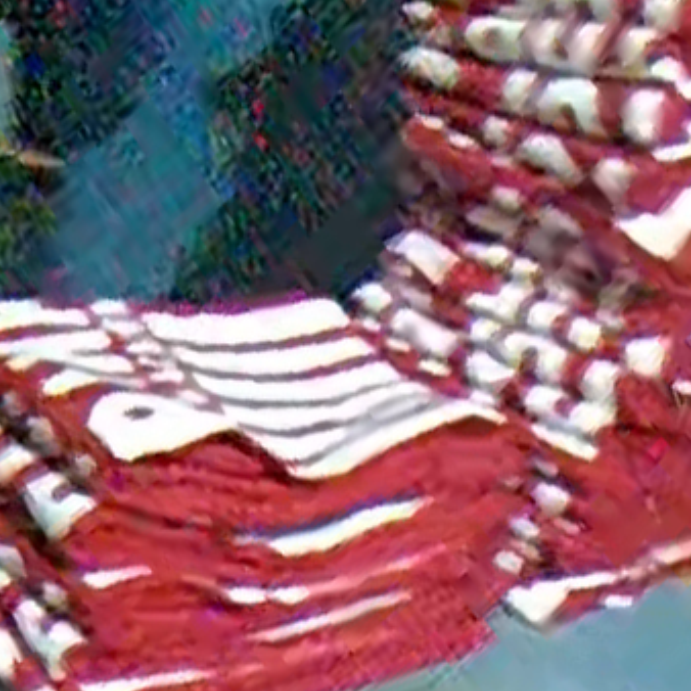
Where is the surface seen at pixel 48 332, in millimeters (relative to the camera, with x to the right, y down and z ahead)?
(-160, -7, 843)

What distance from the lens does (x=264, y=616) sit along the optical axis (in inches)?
30.25

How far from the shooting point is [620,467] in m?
0.859

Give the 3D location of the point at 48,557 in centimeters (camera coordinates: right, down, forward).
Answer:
(-13.8, 9.8, 73.5)

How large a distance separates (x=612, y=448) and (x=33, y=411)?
309 mm

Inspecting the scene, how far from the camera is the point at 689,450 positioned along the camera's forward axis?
888mm

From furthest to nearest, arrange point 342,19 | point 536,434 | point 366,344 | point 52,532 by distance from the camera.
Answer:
point 342,19, point 366,344, point 536,434, point 52,532

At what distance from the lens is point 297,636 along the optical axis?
0.778 m

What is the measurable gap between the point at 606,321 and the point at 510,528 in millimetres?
123

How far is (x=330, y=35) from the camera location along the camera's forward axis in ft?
3.575

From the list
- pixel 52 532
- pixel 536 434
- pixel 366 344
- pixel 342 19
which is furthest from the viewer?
pixel 342 19

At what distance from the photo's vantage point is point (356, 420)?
824 mm

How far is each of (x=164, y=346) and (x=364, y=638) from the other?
0.193 metres

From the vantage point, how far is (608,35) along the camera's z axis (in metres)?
0.796

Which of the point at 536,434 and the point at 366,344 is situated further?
the point at 366,344

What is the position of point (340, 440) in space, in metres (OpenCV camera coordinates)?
(-0.003, 0.048, 0.798)

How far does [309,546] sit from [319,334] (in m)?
0.193

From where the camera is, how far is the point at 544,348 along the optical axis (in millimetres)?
875

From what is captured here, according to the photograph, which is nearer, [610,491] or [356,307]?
[610,491]

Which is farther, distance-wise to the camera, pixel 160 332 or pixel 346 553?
pixel 160 332

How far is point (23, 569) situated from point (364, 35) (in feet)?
1.620

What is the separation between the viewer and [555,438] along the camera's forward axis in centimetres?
84.4

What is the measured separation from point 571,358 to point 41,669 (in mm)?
329
